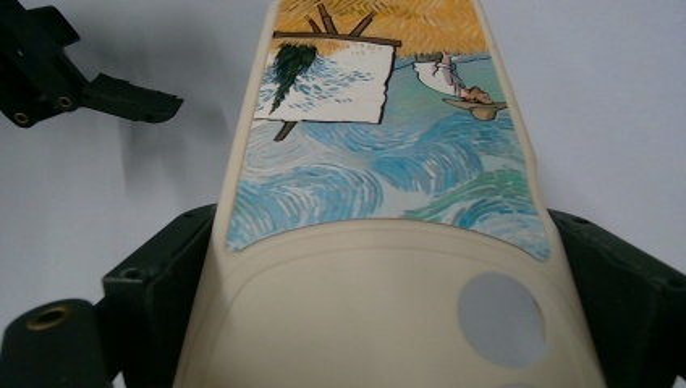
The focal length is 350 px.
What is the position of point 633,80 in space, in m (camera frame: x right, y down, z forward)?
(0.173, -0.068, 0.208)

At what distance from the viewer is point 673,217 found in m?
0.169

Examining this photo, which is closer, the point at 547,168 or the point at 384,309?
the point at 384,309

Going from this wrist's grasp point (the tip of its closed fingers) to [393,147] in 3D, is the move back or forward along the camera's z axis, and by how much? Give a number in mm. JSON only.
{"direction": "back", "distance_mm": 33}

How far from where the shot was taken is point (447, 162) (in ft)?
0.250

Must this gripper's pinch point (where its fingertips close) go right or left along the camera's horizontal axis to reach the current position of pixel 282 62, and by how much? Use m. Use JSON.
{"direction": "left", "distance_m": 0.025}

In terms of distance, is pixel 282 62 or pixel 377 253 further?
pixel 282 62

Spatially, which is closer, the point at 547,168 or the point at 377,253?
the point at 377,253

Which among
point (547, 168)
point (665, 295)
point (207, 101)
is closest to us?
point (665, 295)

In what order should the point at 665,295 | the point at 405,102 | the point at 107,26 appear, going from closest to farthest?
the point at 665,295 < the point at 405,102 < the point at 107,26

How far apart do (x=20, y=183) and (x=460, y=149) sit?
265 millimetres

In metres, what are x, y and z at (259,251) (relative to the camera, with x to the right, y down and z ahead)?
(-0.016, 0.011, 0.069)

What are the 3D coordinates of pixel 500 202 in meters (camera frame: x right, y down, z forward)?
(0.032, 0.002, 0.072)

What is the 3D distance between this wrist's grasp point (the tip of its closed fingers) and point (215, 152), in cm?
13.5

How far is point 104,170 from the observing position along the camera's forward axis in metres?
0.215

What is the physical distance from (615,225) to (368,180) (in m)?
0.160

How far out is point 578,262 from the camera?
0.228 ft

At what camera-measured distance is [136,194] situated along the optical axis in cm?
20.5

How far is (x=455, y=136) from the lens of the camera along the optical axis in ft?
0.262

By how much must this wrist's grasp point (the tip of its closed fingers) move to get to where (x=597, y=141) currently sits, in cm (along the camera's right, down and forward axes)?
(13.1, -3.5, 7.9)

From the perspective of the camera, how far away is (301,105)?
8.7 centimetres

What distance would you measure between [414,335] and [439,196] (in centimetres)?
2.8

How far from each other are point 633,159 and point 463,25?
0.483 ft

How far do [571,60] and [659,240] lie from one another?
0.390ft

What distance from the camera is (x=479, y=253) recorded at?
2.63 inches

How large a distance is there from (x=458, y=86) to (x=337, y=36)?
0.038 meters

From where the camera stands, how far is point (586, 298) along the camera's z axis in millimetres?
69
